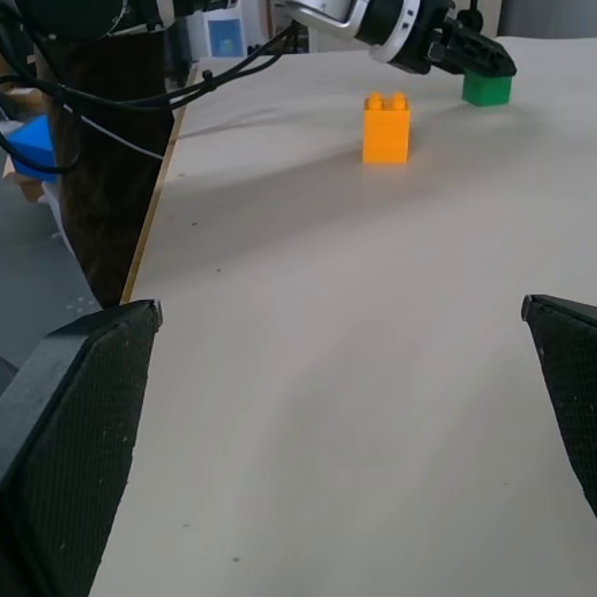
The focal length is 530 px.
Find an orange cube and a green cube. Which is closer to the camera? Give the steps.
Orange cube: at (386, 116), depth ≈ 35.4 cm
Green cube: at (482, 91), depth ≈ 46.3 cm
Compare the depths: 35.4 < 46.3
Closer to the camera: orange cube
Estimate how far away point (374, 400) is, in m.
0.194
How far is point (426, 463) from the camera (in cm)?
17.0
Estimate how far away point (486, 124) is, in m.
0.434
